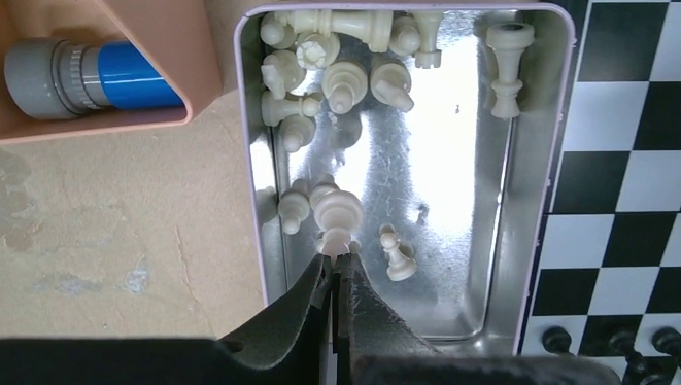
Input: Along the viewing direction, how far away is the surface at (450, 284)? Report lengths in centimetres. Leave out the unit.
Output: 24.4
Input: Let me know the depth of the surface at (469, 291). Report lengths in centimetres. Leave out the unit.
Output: 24.6
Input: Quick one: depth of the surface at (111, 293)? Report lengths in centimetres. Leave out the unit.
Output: 25.8
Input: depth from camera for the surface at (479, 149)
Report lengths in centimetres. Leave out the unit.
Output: 21.0
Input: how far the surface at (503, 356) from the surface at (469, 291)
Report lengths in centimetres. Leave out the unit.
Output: 22.6
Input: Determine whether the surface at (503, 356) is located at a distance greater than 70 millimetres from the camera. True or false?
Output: false
